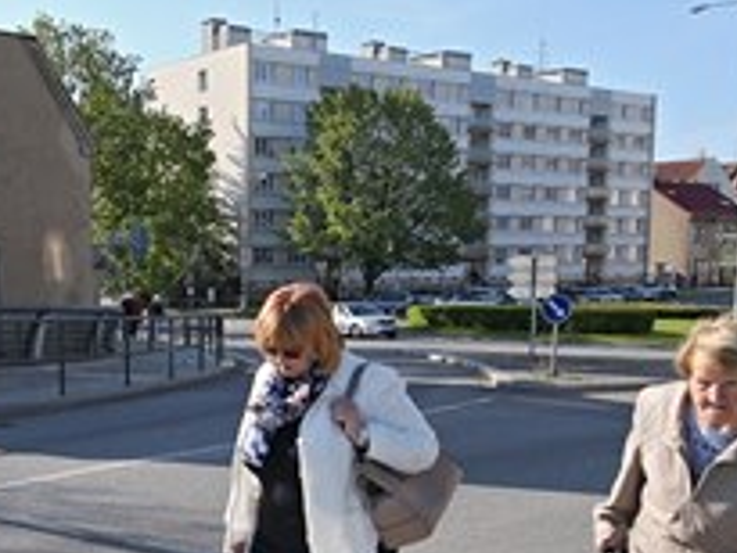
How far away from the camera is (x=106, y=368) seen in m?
19.3

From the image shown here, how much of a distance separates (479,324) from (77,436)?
28.8 metres

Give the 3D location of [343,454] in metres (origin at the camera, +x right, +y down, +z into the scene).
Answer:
(-0.09, 0.54, 3.22)

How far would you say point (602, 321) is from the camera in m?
38.6

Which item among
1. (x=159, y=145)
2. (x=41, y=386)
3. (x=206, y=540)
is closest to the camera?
(x=206, y=540)

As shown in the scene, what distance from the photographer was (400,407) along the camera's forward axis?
3.33 m

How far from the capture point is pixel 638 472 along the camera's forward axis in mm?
3519

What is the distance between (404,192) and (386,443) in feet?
195

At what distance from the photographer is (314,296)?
3.32 metres

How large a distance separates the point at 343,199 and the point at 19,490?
53.2 m

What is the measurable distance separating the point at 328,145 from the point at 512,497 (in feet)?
173

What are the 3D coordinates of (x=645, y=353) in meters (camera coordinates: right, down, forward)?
(6.71, 2.05, 29.25)

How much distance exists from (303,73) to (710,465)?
240 feet

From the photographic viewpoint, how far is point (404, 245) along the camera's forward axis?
203 ft

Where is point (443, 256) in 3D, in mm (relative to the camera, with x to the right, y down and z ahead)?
(3879, -1065, 64003)

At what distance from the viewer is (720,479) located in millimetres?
3210

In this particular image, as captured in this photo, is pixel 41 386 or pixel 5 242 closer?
pixel 41 386

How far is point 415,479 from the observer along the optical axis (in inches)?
129

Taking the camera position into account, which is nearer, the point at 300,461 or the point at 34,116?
the point at 300,461

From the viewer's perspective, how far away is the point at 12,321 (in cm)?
2025

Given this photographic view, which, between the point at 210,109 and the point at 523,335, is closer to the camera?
the point at 523,335

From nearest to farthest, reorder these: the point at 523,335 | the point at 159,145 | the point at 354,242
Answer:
the point at 523,335 < the point at 159,145 < the point at 354,242

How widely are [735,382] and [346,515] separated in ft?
3.66
